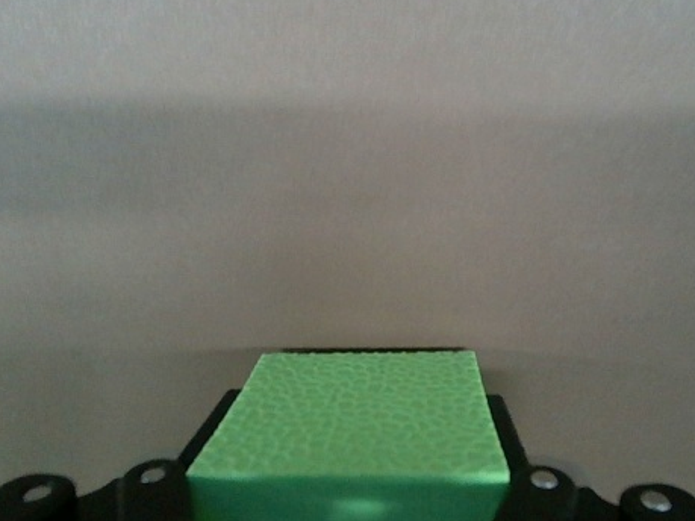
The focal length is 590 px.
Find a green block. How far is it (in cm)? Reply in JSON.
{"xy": [352, 461], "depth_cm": 11.2}
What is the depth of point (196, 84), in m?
0.15
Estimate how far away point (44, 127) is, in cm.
15.4
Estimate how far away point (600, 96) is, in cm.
14.4
